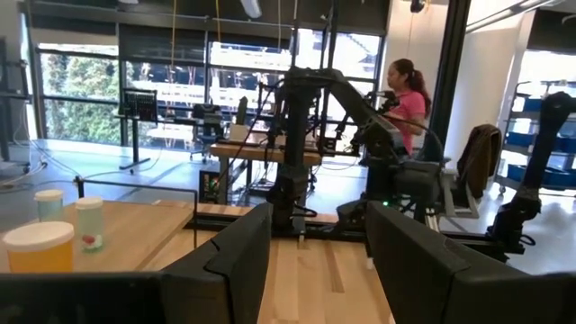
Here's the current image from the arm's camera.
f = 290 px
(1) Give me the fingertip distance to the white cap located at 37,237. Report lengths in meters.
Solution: 0.254
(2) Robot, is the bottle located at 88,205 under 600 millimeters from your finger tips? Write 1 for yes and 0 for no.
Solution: 1
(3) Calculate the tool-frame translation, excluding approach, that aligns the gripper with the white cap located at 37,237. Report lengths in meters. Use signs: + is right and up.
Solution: [-0.217, -0.080]
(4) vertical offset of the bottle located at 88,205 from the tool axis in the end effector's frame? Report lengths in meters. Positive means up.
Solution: -0.101
